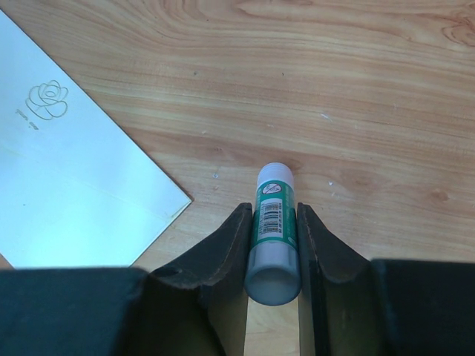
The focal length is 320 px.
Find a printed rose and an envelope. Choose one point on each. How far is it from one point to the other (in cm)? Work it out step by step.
Printed rose: at (45, 103), depth ≈ 20.2 cm
Envelope: at (71, 202), depth ≈ 19.8 cm
Difference across the image ≈ 6.6 cm
Depth difference = 20.2 − 19.8 = 0.4 cm
Total distance = √(difference across the image² + depth difference²) = √(6.6² + 0.4²) = 6.6 cm
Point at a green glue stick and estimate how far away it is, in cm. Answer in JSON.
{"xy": [272, 274], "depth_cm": 10.3}
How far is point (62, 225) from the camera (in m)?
0.198
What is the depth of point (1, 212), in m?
0.201
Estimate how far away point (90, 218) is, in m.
0.196
